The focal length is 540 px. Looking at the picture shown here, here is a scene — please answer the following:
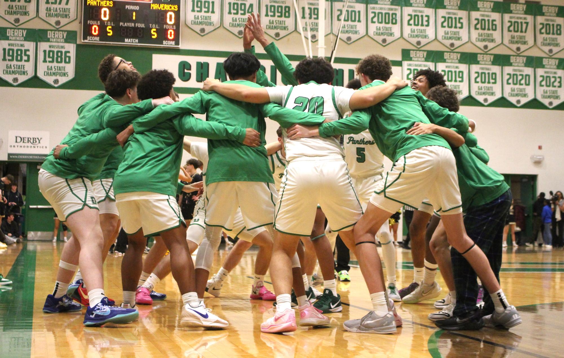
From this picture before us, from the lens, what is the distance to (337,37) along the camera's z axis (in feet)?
44.4

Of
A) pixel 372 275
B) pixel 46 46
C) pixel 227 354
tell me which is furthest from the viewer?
pixel 46 46

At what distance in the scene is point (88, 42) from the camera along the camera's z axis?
1555cm

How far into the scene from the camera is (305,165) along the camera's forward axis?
3557 mm

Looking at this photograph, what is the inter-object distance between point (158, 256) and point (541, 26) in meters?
17.7

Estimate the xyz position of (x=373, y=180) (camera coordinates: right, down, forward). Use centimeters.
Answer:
(95, 1, 558)

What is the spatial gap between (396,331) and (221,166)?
1.62m

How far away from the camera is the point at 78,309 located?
4.36 metres

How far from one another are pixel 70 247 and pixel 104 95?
1.25 metres

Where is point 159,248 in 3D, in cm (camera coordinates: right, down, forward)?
(-111, 63, 490)

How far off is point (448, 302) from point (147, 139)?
2837 millimetres

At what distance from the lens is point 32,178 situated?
16094mm

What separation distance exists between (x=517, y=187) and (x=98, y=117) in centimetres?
1768

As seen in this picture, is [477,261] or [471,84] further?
[471,84]

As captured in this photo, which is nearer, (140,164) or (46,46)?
(140,164)

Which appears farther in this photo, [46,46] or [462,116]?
[46,46]

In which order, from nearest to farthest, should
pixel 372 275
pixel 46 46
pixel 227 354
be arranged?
1. pixel 227 354
2. pixel 372 275
3. pixel 46 46

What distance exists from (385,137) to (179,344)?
1963 mm

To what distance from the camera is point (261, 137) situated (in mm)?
3898

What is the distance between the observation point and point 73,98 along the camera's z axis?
16266mm

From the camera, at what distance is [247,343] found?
3178 millimetres

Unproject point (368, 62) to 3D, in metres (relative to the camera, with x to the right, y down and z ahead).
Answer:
(0.68, -0.92, 4.25)

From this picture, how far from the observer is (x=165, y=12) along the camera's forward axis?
15.2 m
